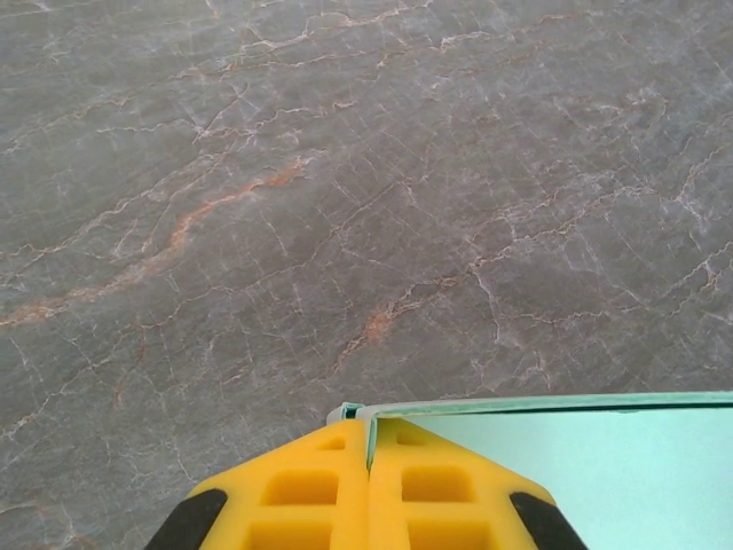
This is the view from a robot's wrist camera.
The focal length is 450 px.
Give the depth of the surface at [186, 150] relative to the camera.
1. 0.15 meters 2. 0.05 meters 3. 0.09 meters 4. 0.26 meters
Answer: 4
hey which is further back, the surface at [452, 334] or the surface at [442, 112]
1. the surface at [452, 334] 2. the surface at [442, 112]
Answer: 2
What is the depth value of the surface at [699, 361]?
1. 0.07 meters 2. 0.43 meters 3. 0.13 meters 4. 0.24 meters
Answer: 4
